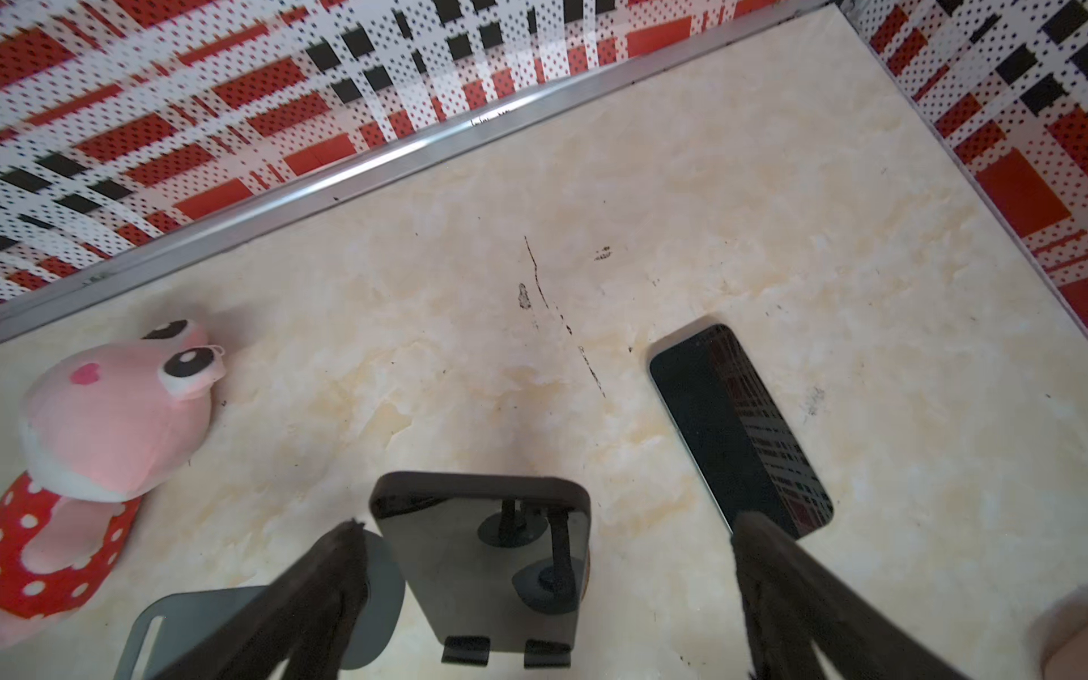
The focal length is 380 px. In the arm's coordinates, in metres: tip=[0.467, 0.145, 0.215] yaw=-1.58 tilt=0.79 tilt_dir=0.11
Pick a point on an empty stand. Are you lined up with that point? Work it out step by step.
Empty stand: at (170, 624)
Spot straight below the gripper: (558, 529)
Offset right in the image ≈ -0.191 m
Offset up in the image ≈ -0.048 m
Image right, in the arm's axes = (cos(yaw), sin(yaw)) = (cos(-1.58), sin(-1.58)) = (-0.009, -1.000)
Image up, in the arm's axes = (-sin(yaw), cos(yaw)) = (1.000, -0.009)
Move = offset right · image right + offset up · image up = -0.191 · (-0.009, -1.000) + (-0.048) · (1.000, -0.009) = (-0.046, 0.191) m
Target = tip + move = (0.467, 0.145) + (-0.046, 0.191) = (0.421, 0.336) m
Distance to move = √((-0.046)² + 0.191²) = 0.196 m
Lined up (within 0.02 m)? 0.196 ≥ 0.02, so no
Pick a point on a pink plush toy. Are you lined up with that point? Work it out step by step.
Pink plush toy: at (112, 424)
Spot straight below the gripper: (558, 529)
Offset right in the image ≈ -0.289 m
Offset up in the image ≈ 0.042 m
Image right, in the arm's axes = (cos(yaw), sin(yaw)) = (cos(-1.58), sin(-1.58)) = (-0.009, -1.000)
Image up, in the arm's axes = (-sin(yaw), cos(yaw)) = (1.000, -0.009)
Move = offset right · image right + offset up · image up = -0.289 · (-0.009, -1.000) + 0.042 · (1.000, -0.009) = (0.045, 0.289) m
Target = tip + move = (0.467, 0.145) + (0.045, 0.289) = (0.512, 0.434) m
Distance to move = √(0.045² + 0.289²) = 0.292 m
Lined up (within 0.02 m)? 0.292 ≥ 0.02, so no
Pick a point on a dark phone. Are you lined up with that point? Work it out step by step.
Dark phone: at (471, 594)
Spot straight below the gripper: (558, 529)
Offset right in the image ≈ -0.043 m
Offset up in the image ≈ -0.030 m
Image right, in the arm's axes = (cos(yaw), sin(yaw)) = (cos(-1.58), sin(-1.58)) = (-0.009, -1.000)
Image up, in the arm's axes = (-sin(yaw), cos(yaw)) = (1.000, -0.009)
Move = offset right · image right + offset up · image up = -0.043 · (-0.009, -1.000) + (-0.030) · (1.000, -0.009) = (-0.030, 0.043) m
Target = tip + move = (0.467, 0.145) + (-0.030, 0.043) = (0.437, 0.188) m
Distance to move = √((-0.030)² + 0.043²) = 0.052 m
Lined up (within 0.02 m)? 0.052 ≥ 0.02, so no
